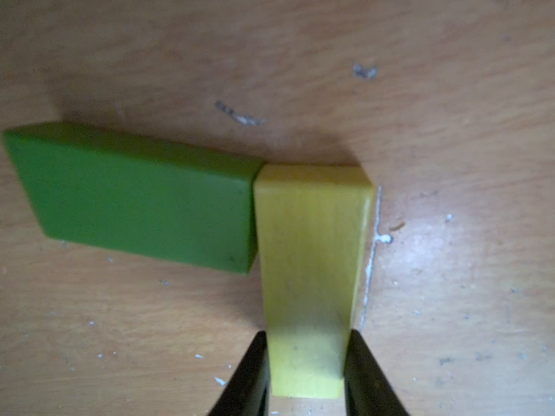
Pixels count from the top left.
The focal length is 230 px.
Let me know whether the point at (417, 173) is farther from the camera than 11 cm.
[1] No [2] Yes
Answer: [1] No
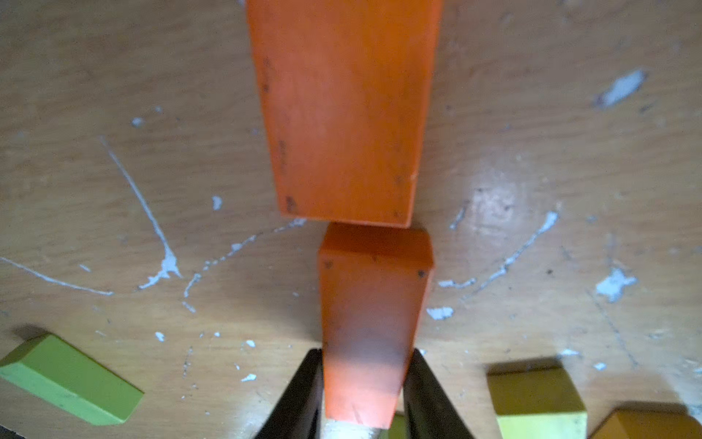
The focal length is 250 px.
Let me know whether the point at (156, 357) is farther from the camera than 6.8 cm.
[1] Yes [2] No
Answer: [1] Yes
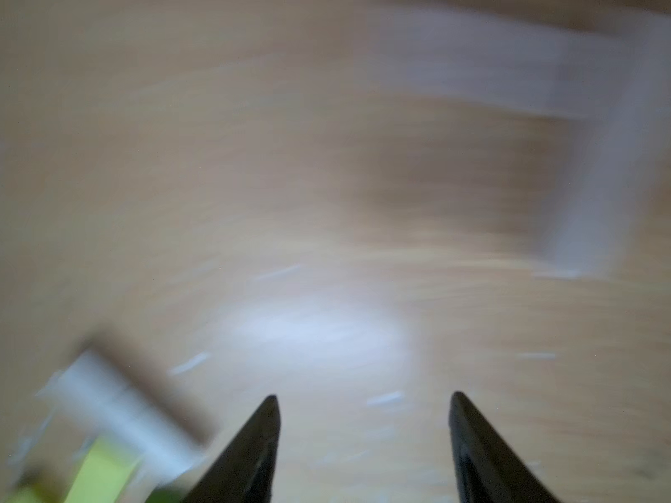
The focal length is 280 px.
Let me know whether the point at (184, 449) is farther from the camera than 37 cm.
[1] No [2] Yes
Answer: [1] No
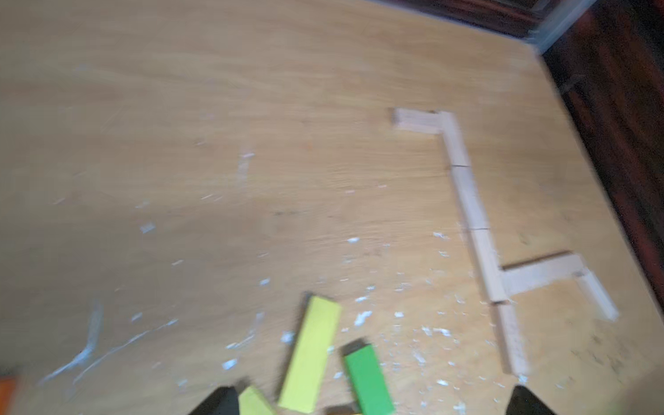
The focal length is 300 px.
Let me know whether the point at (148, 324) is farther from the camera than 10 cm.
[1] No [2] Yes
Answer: [2] Yes
